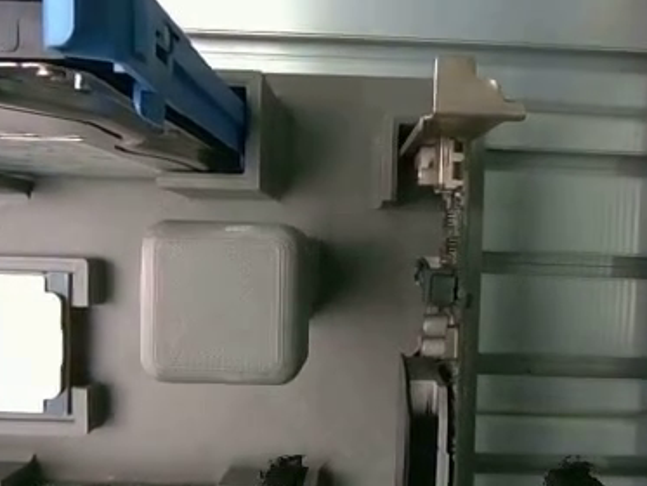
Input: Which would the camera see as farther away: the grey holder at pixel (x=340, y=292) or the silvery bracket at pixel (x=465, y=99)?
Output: the grey holder
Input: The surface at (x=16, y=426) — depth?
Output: 25.7 centimetres
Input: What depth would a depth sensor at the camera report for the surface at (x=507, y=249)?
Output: 26.0 centimetres
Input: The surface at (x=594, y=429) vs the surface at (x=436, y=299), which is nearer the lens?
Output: the surface at (x=436, y=299)
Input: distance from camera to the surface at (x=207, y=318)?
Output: 12.1 centimetres
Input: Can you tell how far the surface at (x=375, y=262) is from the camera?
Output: 26.0 centimetres
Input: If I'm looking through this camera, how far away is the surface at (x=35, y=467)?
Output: 26.6 centimetres
